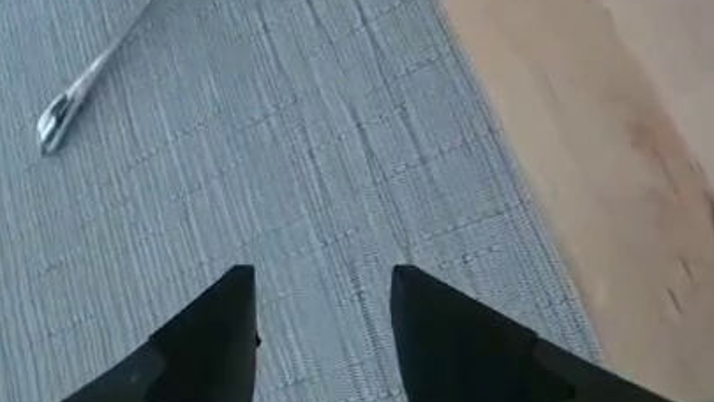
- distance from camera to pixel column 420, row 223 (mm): 192
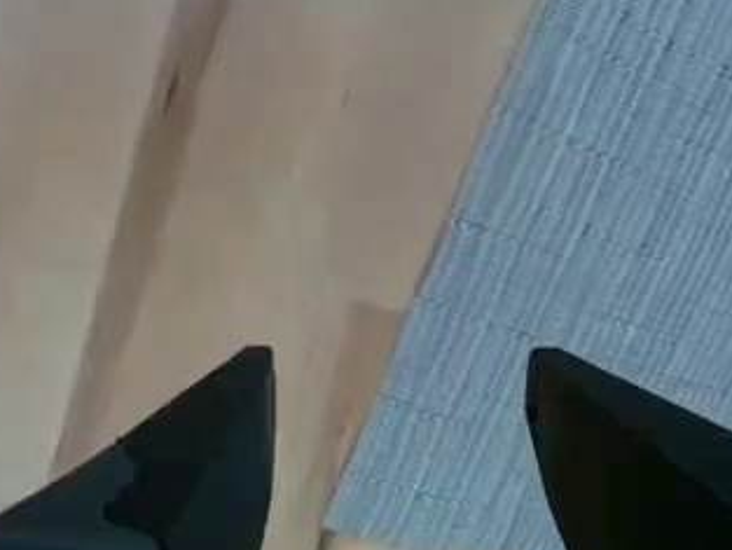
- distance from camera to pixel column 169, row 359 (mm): 198
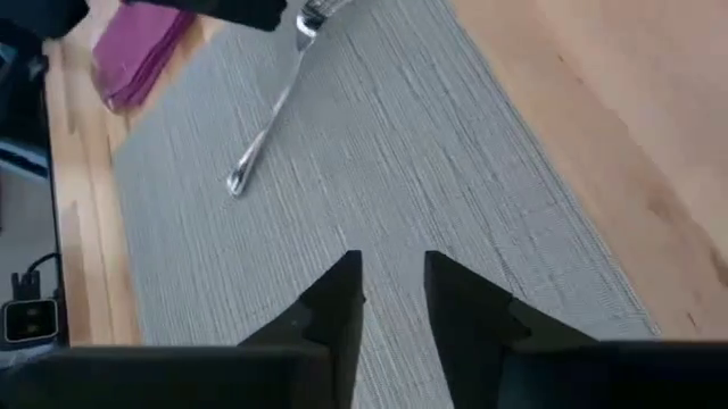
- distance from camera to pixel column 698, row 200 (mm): 144
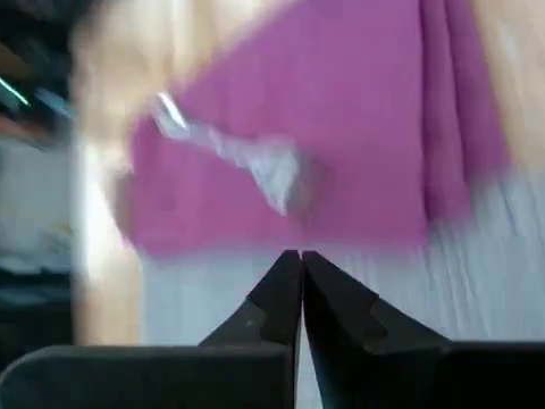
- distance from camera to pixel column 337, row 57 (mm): 167
